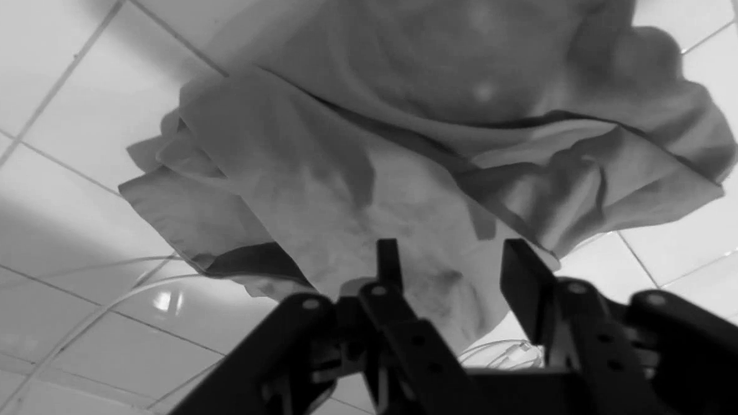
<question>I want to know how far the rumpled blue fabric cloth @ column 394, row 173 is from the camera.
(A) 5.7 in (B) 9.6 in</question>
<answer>B</answer>
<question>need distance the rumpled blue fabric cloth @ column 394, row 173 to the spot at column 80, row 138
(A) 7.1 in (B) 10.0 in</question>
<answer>A</answer>
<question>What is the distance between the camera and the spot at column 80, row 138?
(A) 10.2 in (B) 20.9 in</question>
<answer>A</answer>
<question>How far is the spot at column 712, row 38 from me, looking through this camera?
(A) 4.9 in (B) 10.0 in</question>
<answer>B</answer>
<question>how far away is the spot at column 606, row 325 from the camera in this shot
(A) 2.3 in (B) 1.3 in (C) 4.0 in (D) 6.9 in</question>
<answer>C</answer>
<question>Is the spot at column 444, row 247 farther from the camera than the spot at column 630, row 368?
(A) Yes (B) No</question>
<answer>A</answer>
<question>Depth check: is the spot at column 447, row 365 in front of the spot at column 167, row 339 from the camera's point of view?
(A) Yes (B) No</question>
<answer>A</answer>
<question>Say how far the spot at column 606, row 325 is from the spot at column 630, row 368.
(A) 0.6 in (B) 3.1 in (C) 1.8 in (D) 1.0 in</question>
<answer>A</answer>
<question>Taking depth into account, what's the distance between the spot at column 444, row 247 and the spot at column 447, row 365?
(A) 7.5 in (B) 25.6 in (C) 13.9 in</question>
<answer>A</answer>
